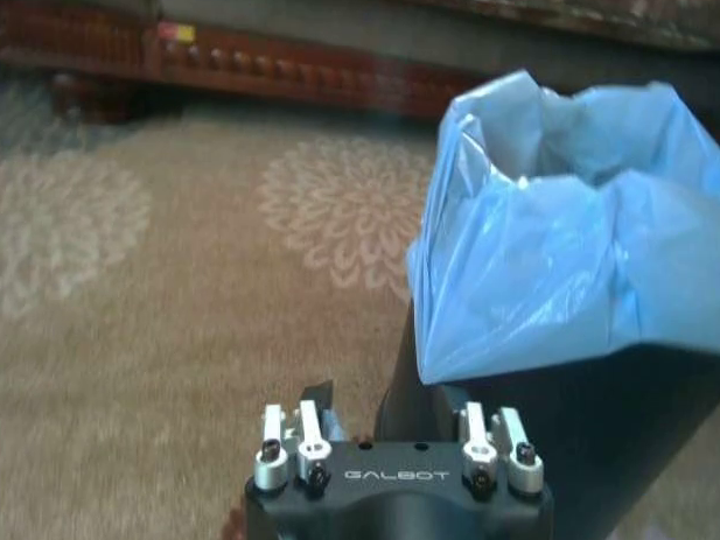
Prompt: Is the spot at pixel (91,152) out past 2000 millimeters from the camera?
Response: nope

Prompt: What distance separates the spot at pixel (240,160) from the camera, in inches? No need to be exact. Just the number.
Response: 29

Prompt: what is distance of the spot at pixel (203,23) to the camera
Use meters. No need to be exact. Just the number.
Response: 0.69

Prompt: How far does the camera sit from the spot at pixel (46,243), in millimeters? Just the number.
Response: 514

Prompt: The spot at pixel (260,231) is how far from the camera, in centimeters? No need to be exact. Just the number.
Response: 61

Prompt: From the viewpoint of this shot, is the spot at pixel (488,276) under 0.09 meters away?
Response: nope

